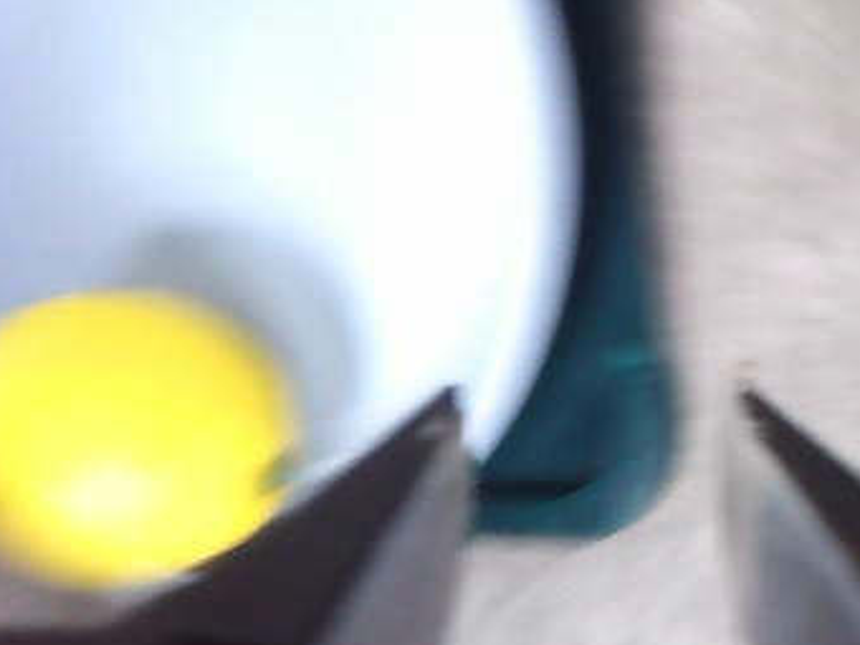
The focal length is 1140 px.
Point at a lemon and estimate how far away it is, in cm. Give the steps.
Position in the image: (112, 436)
Endpoints: (90, 295), (131, 582)
Apparent size = √((131 − 90)² + (582 − 295)²) = 290 px
Real size ≈ 5.9 cm
Depth = focal length × real size / apparent size = 1140 × 5.9 / 290 = 23.2 cm
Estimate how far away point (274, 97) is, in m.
0.259
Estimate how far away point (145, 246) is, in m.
0.279
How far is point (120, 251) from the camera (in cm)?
28.3
